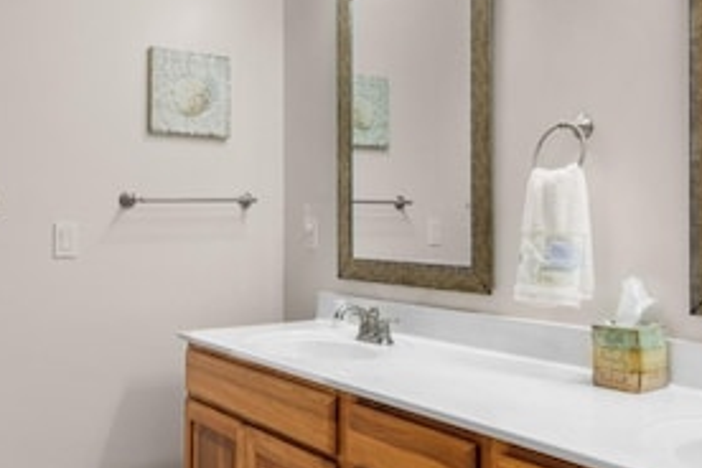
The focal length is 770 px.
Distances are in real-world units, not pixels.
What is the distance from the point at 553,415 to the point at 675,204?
21.9 inches

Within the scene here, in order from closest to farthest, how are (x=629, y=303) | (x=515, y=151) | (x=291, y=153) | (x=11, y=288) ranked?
1. (x=629, y=303)
2. (x=515, y=151)
3. (x=11, y=288)
4. (x=291, y=153)

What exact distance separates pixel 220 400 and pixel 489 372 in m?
0.79

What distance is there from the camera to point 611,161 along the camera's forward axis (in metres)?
1.74

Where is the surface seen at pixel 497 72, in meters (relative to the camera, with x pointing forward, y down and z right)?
(2.03, -0.43, 0.39)

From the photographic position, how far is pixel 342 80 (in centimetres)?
259

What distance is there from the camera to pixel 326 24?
2701 millimetres

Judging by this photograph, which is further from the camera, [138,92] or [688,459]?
[138,92]

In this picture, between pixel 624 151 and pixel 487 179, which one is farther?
pixel 487 179

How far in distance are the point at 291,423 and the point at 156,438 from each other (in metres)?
0.98

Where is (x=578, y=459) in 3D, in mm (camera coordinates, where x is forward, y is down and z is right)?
(1167, 339, 345)

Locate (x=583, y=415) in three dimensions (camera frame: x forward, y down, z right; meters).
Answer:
(1.38, 0.32, 0.42)

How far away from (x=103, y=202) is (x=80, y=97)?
0.34 metres

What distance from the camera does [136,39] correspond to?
2.59 m

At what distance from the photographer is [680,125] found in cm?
160

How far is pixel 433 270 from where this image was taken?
224 centimetres

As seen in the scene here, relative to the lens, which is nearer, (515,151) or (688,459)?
(688,459)

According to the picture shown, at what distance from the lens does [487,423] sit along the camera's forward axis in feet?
4.39

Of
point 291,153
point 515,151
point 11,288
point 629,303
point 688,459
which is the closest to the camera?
point 688,459

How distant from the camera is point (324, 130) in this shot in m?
2.71

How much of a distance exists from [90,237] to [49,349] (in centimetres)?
37

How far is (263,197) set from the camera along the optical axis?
9.46ft

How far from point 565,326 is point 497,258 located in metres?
0.30
